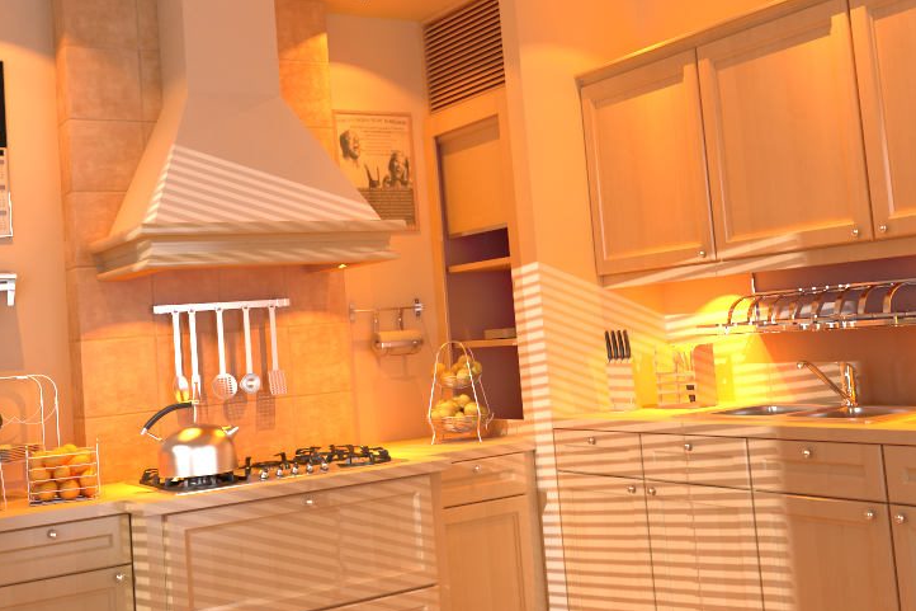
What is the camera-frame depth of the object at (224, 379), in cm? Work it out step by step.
Opposite edges: (220, 306), (220, 399)
Physical size across the line of sight ~ 32.5 cm
Size in the image = 399 - 306 = 93 px
Focal length ~ 1130 px
Distance = focal length * physical size / size in the image = 1130 * 32.5 / 93 = 394.9 cm
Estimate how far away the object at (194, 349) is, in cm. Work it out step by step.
Opposite edges: (192, 309), (197, 402)
Physical size across the line of sight ~ 32.1 cm
Size in the image = sqrt((197 - 192)**2 + (402 - 309)**2) = 93 px
Distance = focal length * physical size / size in the image = 1130 * 32.1 / 93 = 390.0 cm
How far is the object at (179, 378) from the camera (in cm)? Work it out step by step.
Opposite edges: (172, 312), (185, 402)
Physical size across the line of sight ~ 31.2 cm
Size in the image = sqrt((185 - 172)**2 + (402 - 312)**2) = 91 px
Distance = focal length * physical size / size in the image = 1130 * 31.2 / 91 = 387.4 cm
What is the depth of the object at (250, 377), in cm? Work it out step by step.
Opposite edges: (249, 307), (248, 393)
Physical size across the line of sight ~ 30.7 cm
Size in the image = sqrt((249 - 248)**2 + (393 - 307)**2) = 86 px
Distance = focal length * physical size / size in the image = 1130 * 30.7 / 86 = 403.4 cm
